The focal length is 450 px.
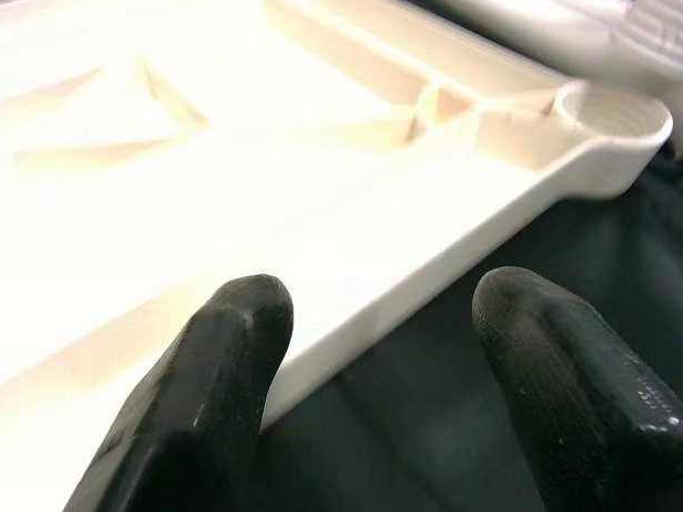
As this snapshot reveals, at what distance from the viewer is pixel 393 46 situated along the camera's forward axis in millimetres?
226

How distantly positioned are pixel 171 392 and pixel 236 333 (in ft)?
0.044

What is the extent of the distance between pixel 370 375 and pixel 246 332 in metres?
0.086

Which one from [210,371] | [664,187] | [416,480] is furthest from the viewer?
[664,187]

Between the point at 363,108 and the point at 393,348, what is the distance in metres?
0.122

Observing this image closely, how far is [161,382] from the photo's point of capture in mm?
62

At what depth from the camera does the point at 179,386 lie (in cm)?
6.1

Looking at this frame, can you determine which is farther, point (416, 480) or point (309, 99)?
point (309, 99)

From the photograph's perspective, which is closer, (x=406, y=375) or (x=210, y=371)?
(x=210, y=371)

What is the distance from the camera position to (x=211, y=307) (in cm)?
7.8

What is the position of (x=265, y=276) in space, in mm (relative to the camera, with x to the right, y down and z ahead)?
(-16, 4, 95)

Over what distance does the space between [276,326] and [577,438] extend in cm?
5.0

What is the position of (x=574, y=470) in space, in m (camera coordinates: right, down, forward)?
(0.032, 0.030, 0.063)

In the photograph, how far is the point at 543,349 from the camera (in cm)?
7.0

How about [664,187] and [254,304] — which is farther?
[664,187]

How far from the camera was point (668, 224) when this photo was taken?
204 millimetres

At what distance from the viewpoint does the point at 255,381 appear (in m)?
0.073

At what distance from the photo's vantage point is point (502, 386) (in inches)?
3.34

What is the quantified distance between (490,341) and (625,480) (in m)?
0.036

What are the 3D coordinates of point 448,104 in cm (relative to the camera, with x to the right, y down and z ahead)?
(4.9, -6.9, 20.8)

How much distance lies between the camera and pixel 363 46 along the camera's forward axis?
0.226 metres

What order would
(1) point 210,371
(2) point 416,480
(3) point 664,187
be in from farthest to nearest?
(3) point 664,187, (2) point 416,480, (1) point 210,371
